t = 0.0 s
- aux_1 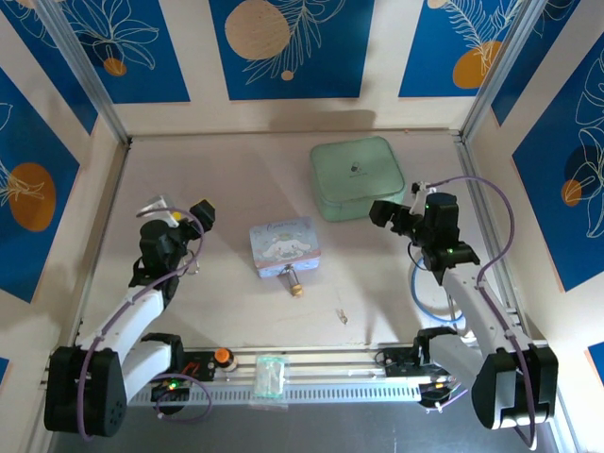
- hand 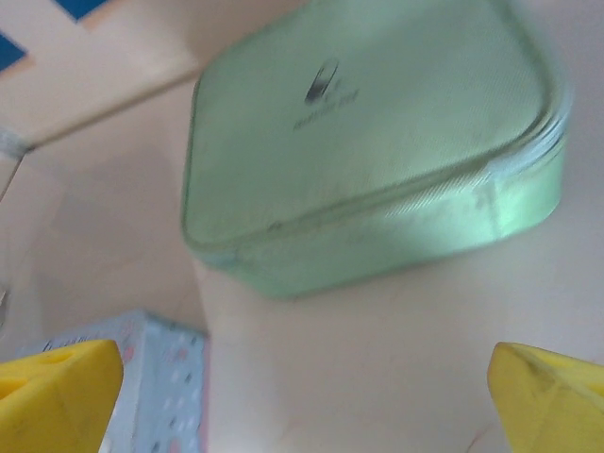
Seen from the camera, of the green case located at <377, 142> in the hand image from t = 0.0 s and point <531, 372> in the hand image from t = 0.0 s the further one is the green case located at <377, 142> in the hand image from t = 0.0 s.
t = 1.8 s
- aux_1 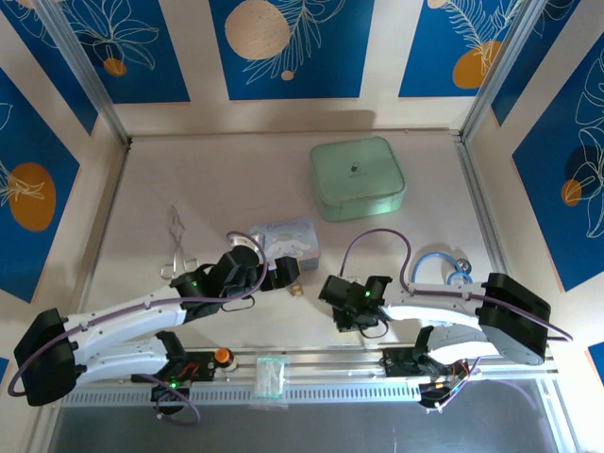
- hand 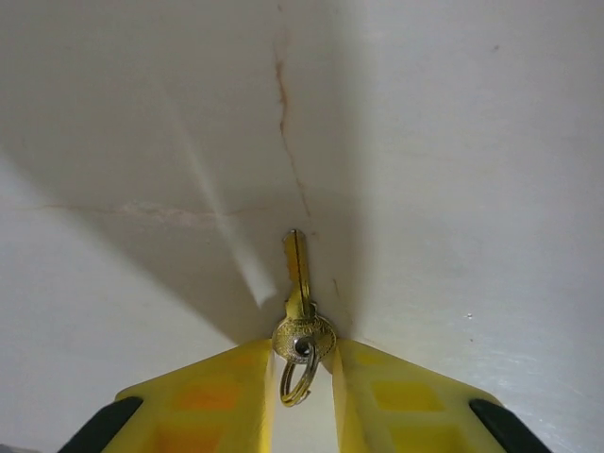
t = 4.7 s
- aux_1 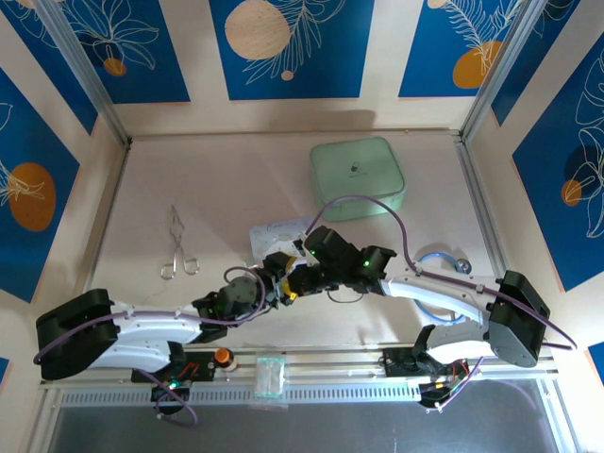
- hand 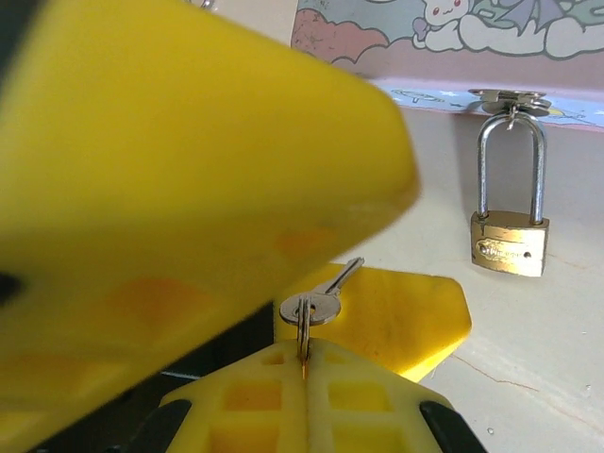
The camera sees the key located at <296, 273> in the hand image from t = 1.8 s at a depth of 3.3 in.
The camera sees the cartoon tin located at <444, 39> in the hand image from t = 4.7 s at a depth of 4.7 in.
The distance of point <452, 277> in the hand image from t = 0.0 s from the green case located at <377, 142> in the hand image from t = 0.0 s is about 4.2 in.
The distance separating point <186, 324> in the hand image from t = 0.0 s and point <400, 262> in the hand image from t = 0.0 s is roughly 8.3 in.
